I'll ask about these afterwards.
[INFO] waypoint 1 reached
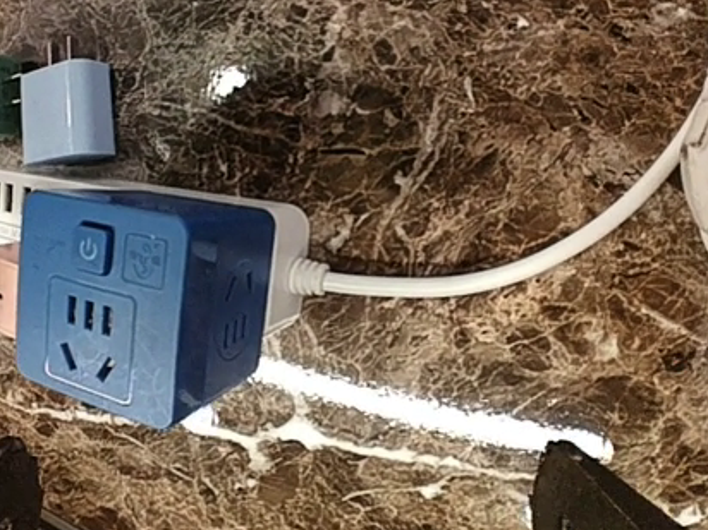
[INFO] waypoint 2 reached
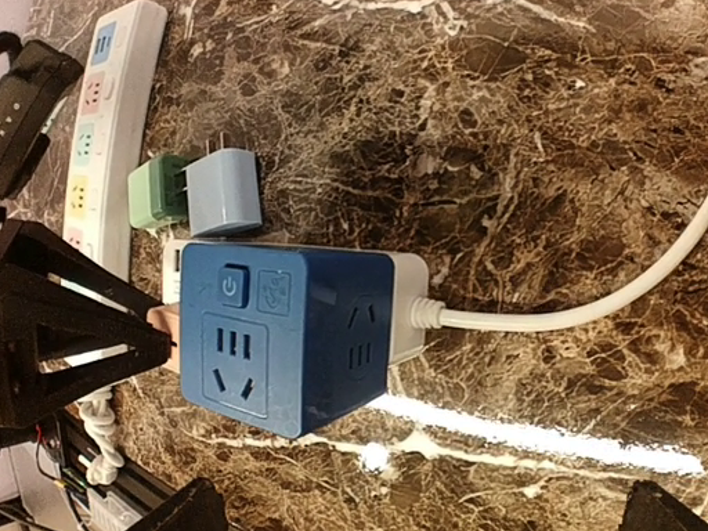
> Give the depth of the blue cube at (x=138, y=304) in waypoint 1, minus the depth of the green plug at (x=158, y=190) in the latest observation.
-11.1 cm
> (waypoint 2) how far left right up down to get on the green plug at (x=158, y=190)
left by 16.5 cm and up by 2.2 cm
